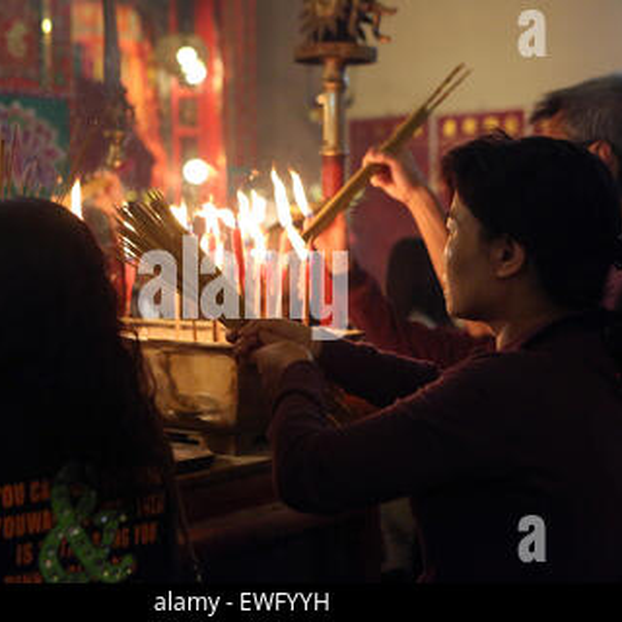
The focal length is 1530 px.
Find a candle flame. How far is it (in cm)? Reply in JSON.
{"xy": [286, 216], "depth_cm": 233.9}
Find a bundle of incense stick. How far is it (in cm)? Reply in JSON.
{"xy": [385, 148], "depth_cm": 252.1}
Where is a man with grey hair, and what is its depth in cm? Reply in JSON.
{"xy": [615, 137], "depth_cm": 242.0}
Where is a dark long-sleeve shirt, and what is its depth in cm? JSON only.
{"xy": [479, 453], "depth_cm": 180.2}
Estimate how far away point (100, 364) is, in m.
1.859
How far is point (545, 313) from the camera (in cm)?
189.2
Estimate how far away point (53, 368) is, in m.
1.830
